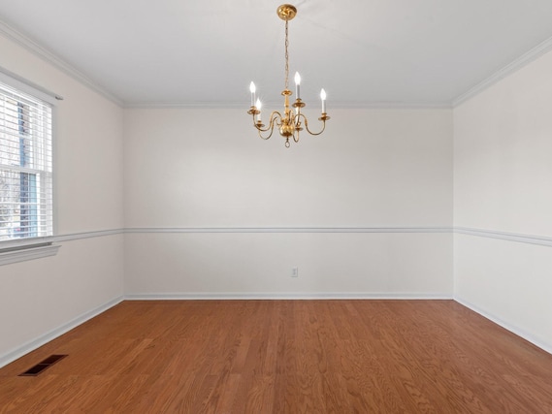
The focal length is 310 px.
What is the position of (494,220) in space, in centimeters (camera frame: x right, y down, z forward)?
(226, 14, 311)

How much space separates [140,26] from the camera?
7.53 feet

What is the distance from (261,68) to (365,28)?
104 centimetres

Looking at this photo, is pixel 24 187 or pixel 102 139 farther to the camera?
pixel 102 139

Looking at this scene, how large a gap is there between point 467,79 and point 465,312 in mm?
2514

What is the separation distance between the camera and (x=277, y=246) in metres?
3.94

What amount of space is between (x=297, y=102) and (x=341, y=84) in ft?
5.54

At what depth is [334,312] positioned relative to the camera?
3.40 m

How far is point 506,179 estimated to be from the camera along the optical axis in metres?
2.92

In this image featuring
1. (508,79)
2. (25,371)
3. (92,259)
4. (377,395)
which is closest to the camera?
(377,395)

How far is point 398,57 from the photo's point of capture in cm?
269

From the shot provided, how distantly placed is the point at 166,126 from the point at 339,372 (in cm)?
339

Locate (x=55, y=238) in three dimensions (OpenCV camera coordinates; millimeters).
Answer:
(-1982, 288, 2860)

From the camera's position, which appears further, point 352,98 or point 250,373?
point 352,98

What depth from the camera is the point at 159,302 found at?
12.8 ft

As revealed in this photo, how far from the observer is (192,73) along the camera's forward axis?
3.06m

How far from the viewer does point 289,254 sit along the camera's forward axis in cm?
393

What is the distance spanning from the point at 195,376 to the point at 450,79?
359 centimetres

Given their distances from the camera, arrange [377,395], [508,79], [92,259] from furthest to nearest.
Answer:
1. [92,259]
2. [508,79]
3. [377,395]

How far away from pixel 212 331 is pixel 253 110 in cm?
209

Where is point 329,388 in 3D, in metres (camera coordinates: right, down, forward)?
(0.35, 1.18, 1.99)

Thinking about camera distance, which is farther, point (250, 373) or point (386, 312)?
point (386, 312)

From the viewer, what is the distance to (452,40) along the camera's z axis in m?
2.40
